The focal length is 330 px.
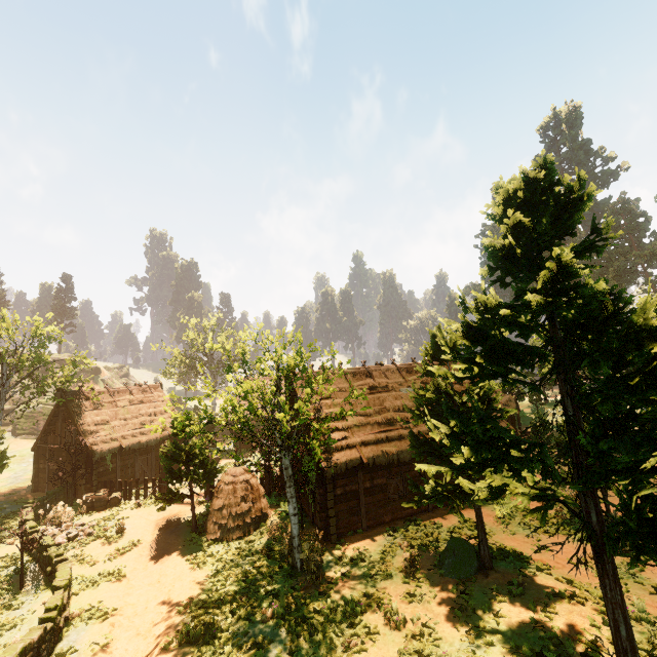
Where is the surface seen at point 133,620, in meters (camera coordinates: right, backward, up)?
(-7.06, -11.91, -10.59)

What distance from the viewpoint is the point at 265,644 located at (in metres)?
9.98

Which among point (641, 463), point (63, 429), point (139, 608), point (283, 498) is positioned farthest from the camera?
point (63, 429)

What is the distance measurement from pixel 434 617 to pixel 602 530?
647 centimetres

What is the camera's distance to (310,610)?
36.7ft

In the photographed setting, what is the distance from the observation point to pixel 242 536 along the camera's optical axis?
16.8 metres

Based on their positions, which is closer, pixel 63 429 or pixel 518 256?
pixel 518 256

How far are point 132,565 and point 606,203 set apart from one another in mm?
93668

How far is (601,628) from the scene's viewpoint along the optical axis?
8508 millimetres

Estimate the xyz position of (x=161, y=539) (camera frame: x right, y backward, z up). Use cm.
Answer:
(-870, -1712, -1100)

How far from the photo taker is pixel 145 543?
56.2ft

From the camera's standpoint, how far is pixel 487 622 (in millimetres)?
9484

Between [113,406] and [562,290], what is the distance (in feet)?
105

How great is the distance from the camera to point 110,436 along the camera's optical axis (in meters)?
25.0

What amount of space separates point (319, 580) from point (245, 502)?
20.0 feet

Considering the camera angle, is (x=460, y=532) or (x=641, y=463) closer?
(x=641, y=463)

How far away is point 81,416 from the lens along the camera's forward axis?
2511 cm

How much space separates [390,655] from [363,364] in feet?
46.4

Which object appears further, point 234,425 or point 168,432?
point 168,432

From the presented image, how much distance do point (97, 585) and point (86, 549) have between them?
3621 mm

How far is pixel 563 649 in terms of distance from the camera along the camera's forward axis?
319 inches

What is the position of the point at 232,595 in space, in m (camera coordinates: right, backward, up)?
(-3.59, -12.29, -10.00)

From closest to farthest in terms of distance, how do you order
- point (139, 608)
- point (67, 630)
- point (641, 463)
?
1. point (641, 463)
2. point (67, 630)
3. point (139, 608)
